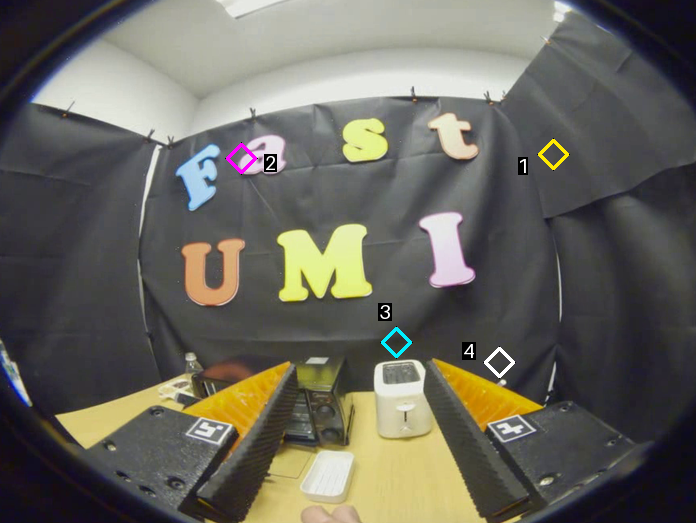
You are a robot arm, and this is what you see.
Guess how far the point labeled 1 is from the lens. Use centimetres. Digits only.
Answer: 69.8
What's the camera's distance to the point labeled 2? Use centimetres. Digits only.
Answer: 107.0
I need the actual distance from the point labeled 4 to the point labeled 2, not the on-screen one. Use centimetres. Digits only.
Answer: 152.6
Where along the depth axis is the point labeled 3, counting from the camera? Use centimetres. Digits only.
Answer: 89.0
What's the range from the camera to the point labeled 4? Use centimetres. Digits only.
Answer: 82.7
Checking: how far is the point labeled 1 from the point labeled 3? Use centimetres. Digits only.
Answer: 105.9
